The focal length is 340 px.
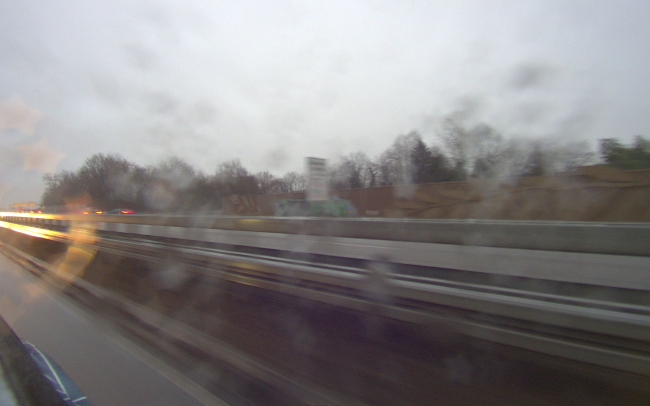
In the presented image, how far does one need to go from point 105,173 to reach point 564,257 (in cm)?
9301

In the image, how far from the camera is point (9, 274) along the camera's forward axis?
25.9 feet

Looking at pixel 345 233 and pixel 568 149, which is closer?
pixel 345 233

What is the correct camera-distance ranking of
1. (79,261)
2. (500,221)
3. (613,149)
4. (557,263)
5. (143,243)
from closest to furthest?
(557,263) < (143,243) < (79,261) < (500,221) < (613,149)

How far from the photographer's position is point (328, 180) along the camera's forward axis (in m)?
26.3

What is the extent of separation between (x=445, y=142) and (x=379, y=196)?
108ft

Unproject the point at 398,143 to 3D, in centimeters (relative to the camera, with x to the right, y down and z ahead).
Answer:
(1609, -1163, 6880)

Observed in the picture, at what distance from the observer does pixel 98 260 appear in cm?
900

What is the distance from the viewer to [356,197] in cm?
3340

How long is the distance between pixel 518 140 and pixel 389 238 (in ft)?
193

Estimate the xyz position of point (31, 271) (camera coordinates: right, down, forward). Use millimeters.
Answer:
(-6820, 1613, 7993)

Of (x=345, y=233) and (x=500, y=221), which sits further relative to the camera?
(x=500, y=221)

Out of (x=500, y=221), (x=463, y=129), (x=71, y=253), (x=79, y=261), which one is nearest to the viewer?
(x=79, y=261)

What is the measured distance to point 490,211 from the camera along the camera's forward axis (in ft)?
77.6

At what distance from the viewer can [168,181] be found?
73.8m

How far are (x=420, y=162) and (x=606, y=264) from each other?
63.9 meters

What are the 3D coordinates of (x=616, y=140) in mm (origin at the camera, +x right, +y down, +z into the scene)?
(38960, -7823, 44323)

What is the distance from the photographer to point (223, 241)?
12.8m

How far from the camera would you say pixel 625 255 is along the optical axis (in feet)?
6.75

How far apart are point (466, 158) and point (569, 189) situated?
38.8 m

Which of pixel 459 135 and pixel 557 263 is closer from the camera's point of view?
pixel 557 263

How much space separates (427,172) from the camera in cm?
6252

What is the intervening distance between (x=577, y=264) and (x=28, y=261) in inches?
503
